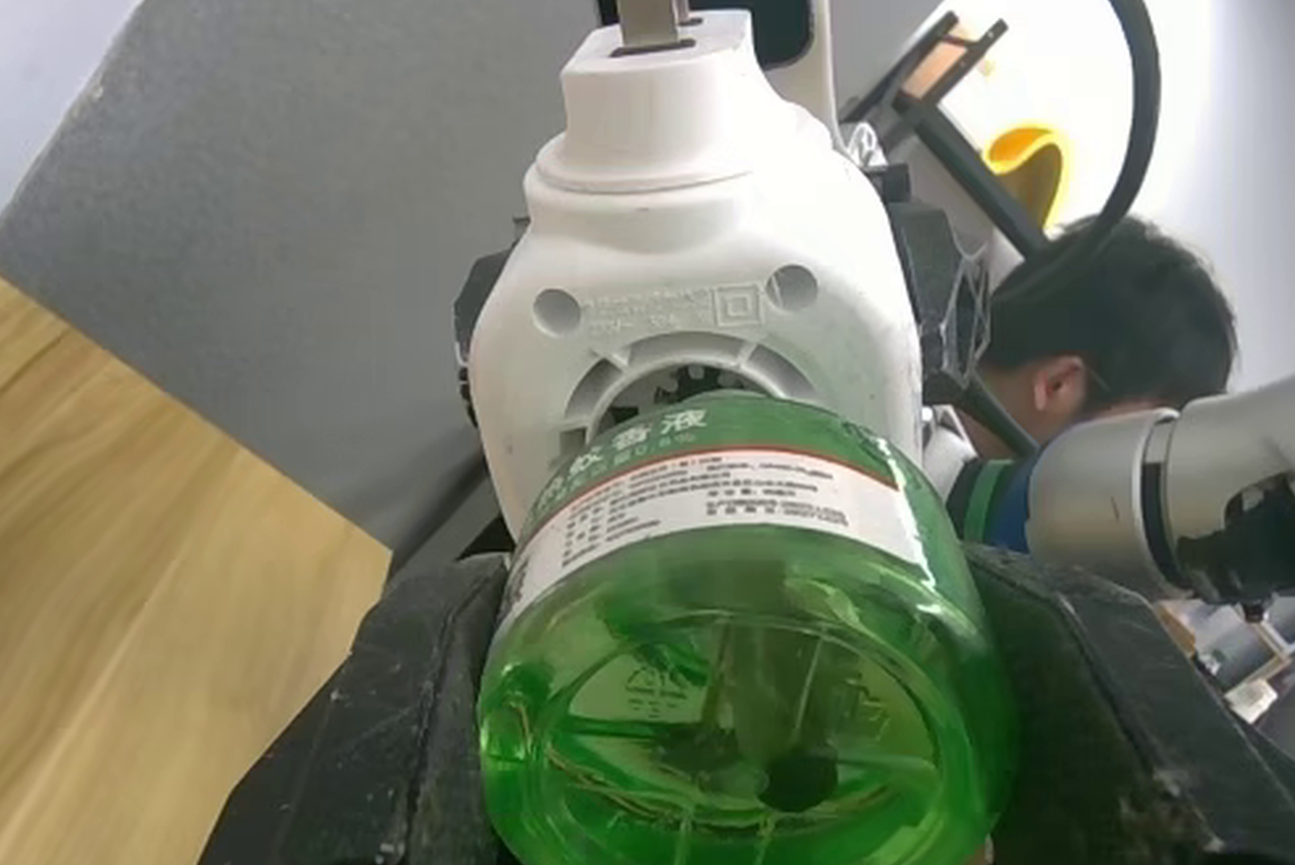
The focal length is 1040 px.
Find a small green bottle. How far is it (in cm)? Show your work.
Position in the image: (749, 740)
Endpoints: (487, 669), (999, 669)
Size in pixels = 999 - 487 = 512 px
Actual size ~ 3.9 cm
Distance from the camera = focal length * actual size / size in pixels = 1040 * 3.9 / 512 = 7.9 cm
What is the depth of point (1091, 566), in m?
0.332
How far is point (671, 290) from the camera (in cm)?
11.2
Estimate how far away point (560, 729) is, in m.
0.081
